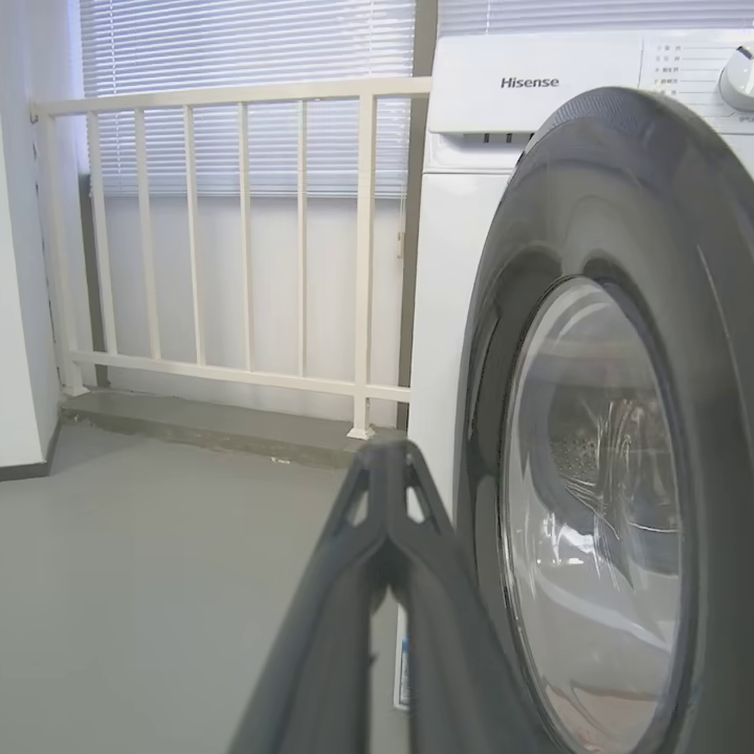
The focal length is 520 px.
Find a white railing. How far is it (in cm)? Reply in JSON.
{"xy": [363, 90], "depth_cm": 119.1}
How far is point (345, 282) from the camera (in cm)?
136.1
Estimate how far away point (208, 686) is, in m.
0.724
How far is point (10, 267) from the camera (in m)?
1.216
